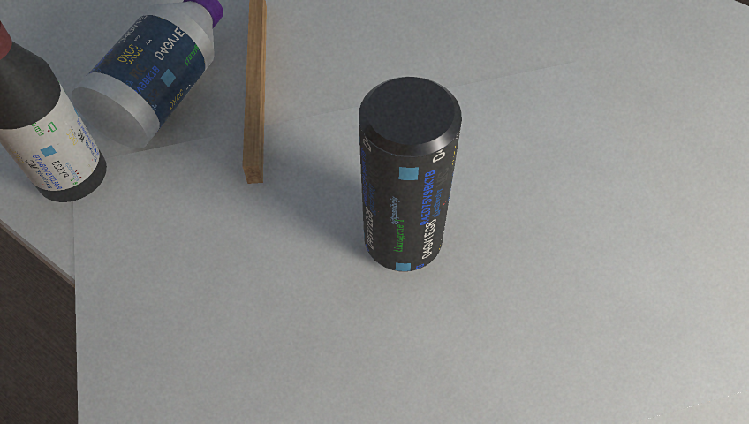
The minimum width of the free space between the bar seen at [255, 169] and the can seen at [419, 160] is 8.4cm.
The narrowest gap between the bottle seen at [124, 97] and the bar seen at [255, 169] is 2.0cm.
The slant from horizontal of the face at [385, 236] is 90°.
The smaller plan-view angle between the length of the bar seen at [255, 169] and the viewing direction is 3°.
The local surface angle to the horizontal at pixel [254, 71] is 0°.
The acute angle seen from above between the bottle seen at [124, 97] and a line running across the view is 66°.
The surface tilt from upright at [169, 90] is 14°.
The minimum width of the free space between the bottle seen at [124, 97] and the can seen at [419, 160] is 16.6cm.
